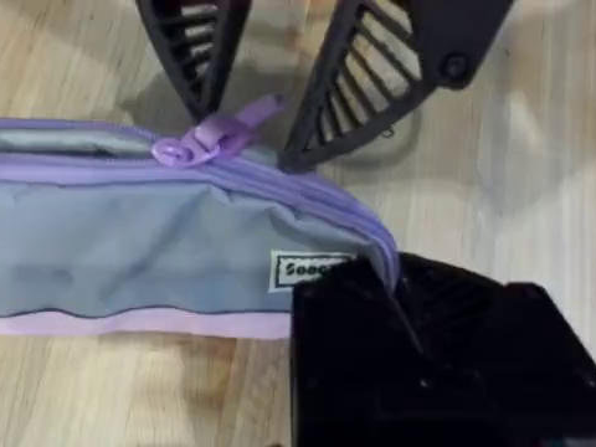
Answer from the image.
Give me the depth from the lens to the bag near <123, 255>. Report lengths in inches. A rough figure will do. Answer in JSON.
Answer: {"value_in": 7}
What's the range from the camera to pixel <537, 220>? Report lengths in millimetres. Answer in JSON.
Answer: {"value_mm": 321}
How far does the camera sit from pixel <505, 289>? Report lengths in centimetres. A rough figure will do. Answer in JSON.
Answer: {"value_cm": 17}
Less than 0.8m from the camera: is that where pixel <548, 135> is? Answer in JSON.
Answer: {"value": true}
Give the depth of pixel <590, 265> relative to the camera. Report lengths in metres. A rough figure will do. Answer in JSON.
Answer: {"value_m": 0.33}
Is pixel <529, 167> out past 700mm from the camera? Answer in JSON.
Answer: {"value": false}
